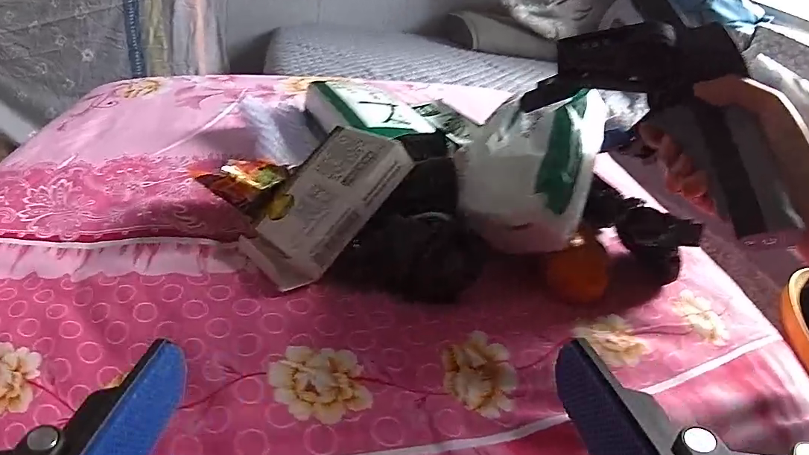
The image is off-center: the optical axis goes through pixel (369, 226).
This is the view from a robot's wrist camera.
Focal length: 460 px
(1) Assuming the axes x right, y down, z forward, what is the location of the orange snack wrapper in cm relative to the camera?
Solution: (-8.2, -2.0, 29.9)
